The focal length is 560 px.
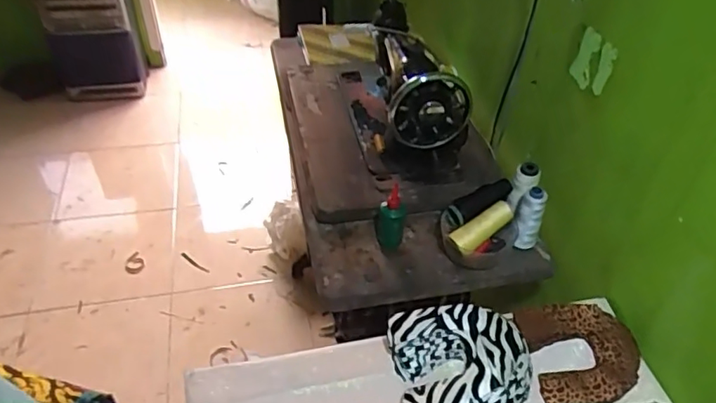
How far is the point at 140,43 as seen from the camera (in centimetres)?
237.3

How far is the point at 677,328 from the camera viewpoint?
0.685 m

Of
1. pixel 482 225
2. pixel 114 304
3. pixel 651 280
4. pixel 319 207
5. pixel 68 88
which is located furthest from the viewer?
pixel 68 88

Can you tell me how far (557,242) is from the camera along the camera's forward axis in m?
0.926

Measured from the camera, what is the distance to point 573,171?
3.017 feet

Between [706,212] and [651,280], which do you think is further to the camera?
[651,280]

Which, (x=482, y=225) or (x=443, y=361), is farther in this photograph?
(x=482, y=225)

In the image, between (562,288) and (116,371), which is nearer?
(562,288)

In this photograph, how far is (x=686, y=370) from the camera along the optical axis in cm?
67.9

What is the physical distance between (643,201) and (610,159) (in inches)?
4.04

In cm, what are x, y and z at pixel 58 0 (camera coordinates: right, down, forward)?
(-103.8, -69.9, 203.9)

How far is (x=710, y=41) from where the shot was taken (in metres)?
0.608

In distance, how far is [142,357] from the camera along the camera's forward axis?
62.41 inches

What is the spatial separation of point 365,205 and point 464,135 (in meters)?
0.224

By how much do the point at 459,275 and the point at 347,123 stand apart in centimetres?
43.0

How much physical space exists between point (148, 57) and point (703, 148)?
2.358 m

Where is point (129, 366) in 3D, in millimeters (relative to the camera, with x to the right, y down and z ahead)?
(-625, 455, 1563)

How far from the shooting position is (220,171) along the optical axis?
2.467 metres

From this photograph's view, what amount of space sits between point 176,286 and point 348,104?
35.97 inches

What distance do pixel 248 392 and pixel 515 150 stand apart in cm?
67.4

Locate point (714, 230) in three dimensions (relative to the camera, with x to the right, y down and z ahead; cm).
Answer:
(41.3, 3.4, 62.3)

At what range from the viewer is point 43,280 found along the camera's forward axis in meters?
1.735

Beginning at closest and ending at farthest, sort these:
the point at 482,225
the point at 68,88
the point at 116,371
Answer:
the point at 482,225 → the point at 116,371 → the point at 68,88
